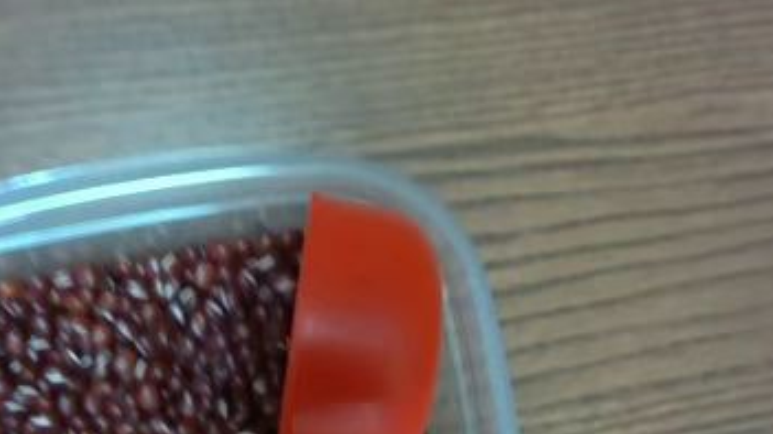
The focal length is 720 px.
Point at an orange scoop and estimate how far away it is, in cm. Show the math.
Location: (364, 346)
Endpoints: (289, 363), (435, 383)
Span in the image = sqrt((435 - 289)^2 + (383 - 363)^2) = 147 px
Physical span ≈ 2.7 cm
Depth = focal length * physical span / span in the image = 720 * 2.7 / 147 = 13.2 cm
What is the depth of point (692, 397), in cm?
24.6
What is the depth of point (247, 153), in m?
0.228
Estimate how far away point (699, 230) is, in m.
0.248
